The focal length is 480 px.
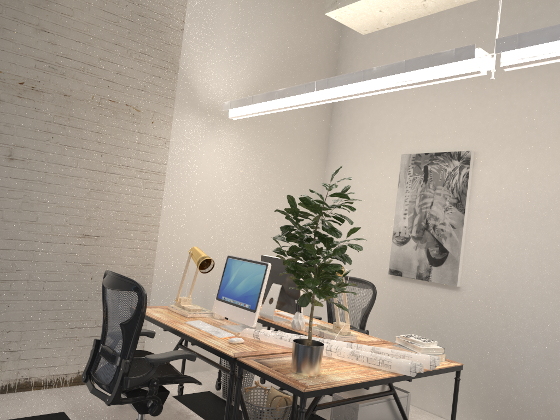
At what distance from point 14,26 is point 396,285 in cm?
386

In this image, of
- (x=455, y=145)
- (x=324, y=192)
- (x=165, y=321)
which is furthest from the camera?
(x=324, y=192)

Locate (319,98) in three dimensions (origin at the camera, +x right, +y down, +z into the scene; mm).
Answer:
(280, -851, 3472)

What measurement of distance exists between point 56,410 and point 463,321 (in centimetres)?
326

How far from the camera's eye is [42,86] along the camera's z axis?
366 centimetres

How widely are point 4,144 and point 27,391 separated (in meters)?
1.87

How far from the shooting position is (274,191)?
16.9ft

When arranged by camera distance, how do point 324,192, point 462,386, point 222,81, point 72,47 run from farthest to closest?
point 324,192 > point 222,81 > point 462,386 > point 72,47

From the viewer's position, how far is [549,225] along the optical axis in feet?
12.1

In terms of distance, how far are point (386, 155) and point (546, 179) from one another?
5.21ft

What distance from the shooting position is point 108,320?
286 cm

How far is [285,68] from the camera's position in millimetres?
5160

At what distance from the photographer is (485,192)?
4116 mm

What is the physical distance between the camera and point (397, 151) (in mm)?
4858

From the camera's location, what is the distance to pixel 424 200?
451cm

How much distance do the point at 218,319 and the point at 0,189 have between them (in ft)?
6.04

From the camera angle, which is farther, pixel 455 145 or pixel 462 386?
pixel 455 145

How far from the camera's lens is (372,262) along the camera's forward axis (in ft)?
16.2

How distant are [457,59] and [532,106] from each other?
171 centimetres

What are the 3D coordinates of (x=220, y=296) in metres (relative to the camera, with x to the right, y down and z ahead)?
(-0.42, 0.55, 3.40)

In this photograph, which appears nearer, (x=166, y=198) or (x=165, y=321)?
(x=165, y=321)

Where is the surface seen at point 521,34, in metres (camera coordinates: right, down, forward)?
(1.16, -0.88, 2.32)

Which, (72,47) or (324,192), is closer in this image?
(72,47)
